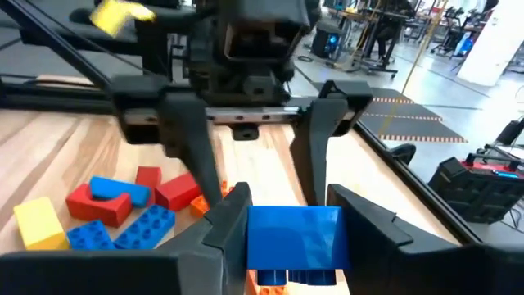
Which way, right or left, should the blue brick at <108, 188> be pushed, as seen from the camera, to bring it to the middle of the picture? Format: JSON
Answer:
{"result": "right"}
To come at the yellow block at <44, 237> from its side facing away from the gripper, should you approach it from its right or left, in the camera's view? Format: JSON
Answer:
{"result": "left"}
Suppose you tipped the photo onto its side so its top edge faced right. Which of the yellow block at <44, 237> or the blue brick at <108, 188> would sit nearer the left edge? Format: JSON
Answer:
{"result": "the yellow block"}
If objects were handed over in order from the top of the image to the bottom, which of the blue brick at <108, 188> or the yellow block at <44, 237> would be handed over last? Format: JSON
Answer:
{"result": "the yellow block"}
